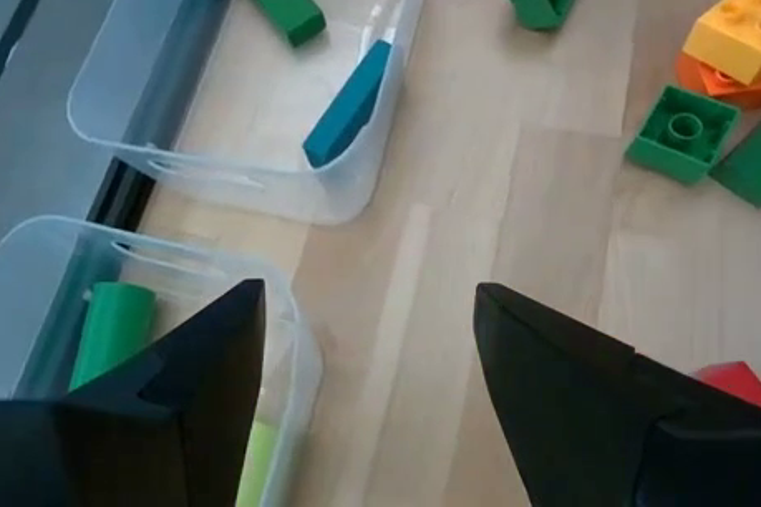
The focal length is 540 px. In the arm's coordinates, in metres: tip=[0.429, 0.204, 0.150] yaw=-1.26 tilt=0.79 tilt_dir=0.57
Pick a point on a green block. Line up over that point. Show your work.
Green block: pixel (680, 140)
Spot straight below the gripper: (415, 385)
Offset right in the picture ≈ 0.125 m
Offset up in the picture ≈ 0.099 m
Picture right, in the arm's axes = (cos(yaw), sin(yaw)) = (cos(-1.26), sin(-1.26)) = (0.306, -0.952)
Picture up, in the arm's axes = (-sin(yaw), cos(yaw)) = (0.952, 0.306)
Move = offset right * picture right + offset up * picture up = 0.125 * (0.306, -0.952) + 0.099 * (0.952, 0.306) = (0.132, -0.089) m
Target = tip + move = (0.429, 0.204) + (0.132, -0.089) = (0.561, 0.115) m
Length of the move = sqrt(0.132^2 + (-0.089)^2) = 0.159 m
Lined up already (within 0.02 m)? 0.159 >= 0.02, so no
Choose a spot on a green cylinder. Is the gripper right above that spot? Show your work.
Green cylinder: pixel (121, 315)
Spot straight below the gripper: (415, 385)
Offset right in the picture ≈ -0.137 m
Offset up in the picture ≈ 0.034 m
Picture right, in the arm's axes = (cos(yaw), sin(yaw)) = (cos(-1.26), sin(-1.26)) = (0.306, -0.952)
Picture up, in the arm's axes = (-sin(yaw), cos(yaw)) = (0.952, 0.306)
Move = offset right * picture right + offset up * picture up = -0.137 * (0.306, -0.952) + 0.034 * (0.952, 0.306) = (-0.010, 0.141) m
Target = tip + move = (0.429, 0.204) + (-0.010, 0.141) = (0.419, 0.345) m
Length of the move = sqrt((-0.010)^2 + 0.141^2) = 0.141 m
Lined up (within 0.02 m)? 0.141 >= 0.02, so no
